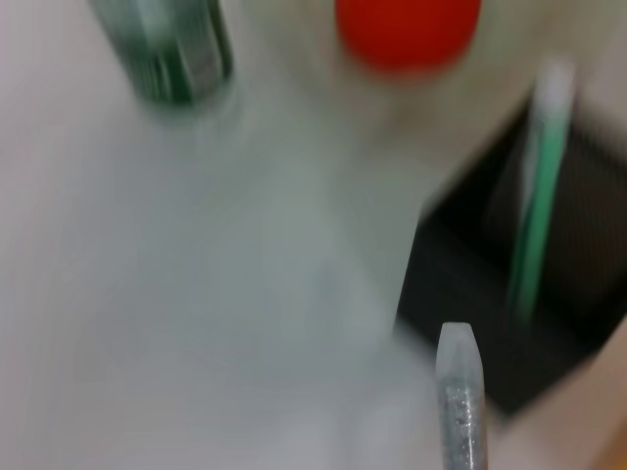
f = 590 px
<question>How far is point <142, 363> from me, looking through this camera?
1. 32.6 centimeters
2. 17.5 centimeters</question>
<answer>1.</answer>
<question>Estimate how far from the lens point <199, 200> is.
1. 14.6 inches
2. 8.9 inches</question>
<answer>1.</answer>
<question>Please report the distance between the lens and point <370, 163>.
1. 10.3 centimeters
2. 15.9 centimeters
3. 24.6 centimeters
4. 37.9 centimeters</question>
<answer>4.</answer>
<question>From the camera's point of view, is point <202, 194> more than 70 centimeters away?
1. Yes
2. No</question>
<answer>2.</answer>
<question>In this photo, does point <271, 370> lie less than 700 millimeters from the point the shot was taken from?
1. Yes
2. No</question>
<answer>1.</answer>
